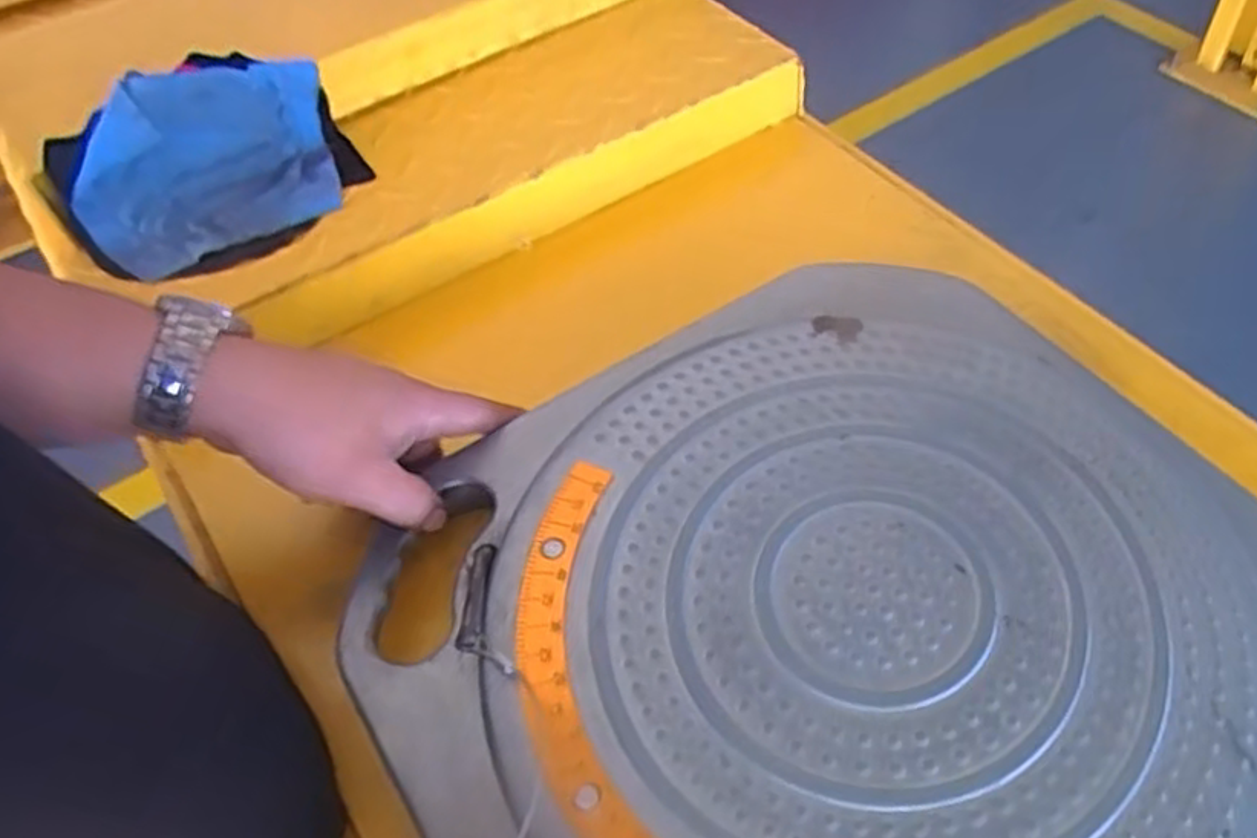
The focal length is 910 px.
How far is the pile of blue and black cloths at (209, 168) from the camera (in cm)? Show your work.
Edges: (71, 232), (326, 94)
Real span ≈ 17.2 cm
Apparent span = √((326 − 71)² + (232 − 94)²) = 290 px
Depth = focal length × real span / apparent span = 910 × 17.2 / 290 = 54.0 cm
